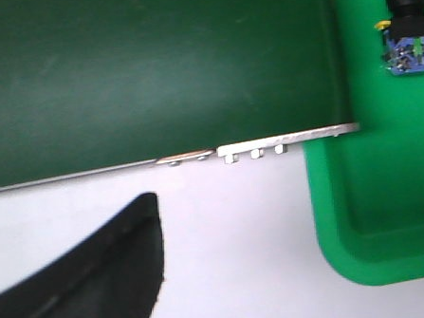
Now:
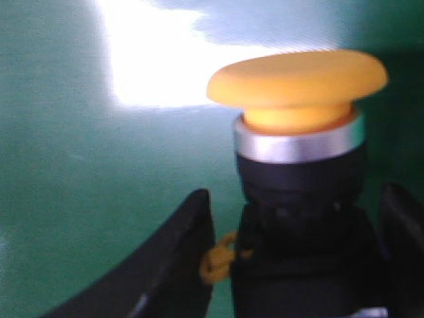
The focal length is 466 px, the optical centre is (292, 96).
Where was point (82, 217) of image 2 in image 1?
[55, 74]
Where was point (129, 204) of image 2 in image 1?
[91, 60]
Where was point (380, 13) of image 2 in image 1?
out of view
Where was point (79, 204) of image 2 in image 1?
[51, 65]
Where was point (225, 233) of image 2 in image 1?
on the gripper
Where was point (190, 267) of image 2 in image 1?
on the gripper
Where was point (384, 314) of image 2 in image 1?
on the gripper
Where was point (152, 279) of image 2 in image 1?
on the gripper
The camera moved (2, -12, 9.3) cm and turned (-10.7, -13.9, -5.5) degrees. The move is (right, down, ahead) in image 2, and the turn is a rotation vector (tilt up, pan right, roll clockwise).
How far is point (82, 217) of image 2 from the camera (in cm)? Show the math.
Same point in image 1: (55, 74)
Lens distortion: small
Without the rotation = (55, 74) rotated by (10.7, 13.9, 5.5) degrees = (186, -26)
Shift in y = -26 − 217 = -243 px
Pixels from centre = -26 − 96 = -122 px
Depth = (focal length × move down − pixels from centre × move ahead) ÷ shift = (466 × (-12) − (-122) × 9.3) ÷ (-243) = (-5592 − (-1134.6)) ÷ (-243) = -4457.4 ÷ (-243) = 18.3 cm
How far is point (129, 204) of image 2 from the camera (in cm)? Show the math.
Same point in image 1: (91, 60)
Lens distortion: small
Without the rotation = (91, 60) rotated by (10.7, 13.9, 5.5) degrees = (218, -38)
Shift in y = -38 − 204 = -242 px
Pixels from centre = -38 − 96 = -134 px
Depth = (focal length × move down − pixels from centre × move ahead) ÷ shift = (466 × (-12) − (-134) × 9.3) ÷ (-242) = (-5592 − (-1246.2)) ÷ (-242) = -4345.8 ÷ (-242) = 18.0 cm
